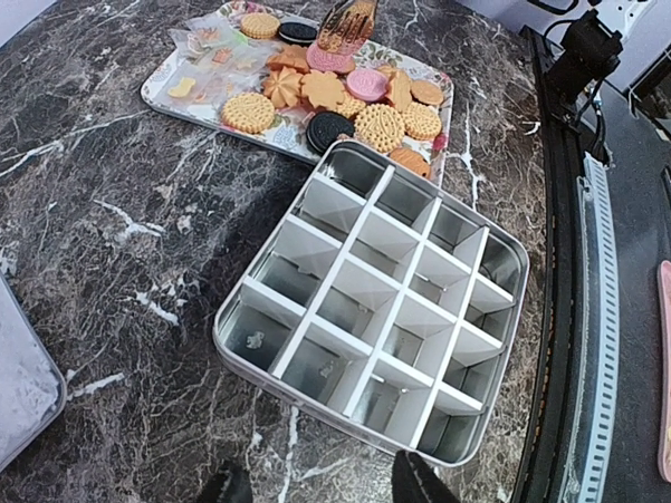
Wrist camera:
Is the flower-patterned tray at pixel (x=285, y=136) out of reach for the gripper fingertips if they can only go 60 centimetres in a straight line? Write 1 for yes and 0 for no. 0
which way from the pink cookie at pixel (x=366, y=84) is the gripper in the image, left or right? left
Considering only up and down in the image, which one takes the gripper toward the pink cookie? up
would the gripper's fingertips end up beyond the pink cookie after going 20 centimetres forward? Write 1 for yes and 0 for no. 0
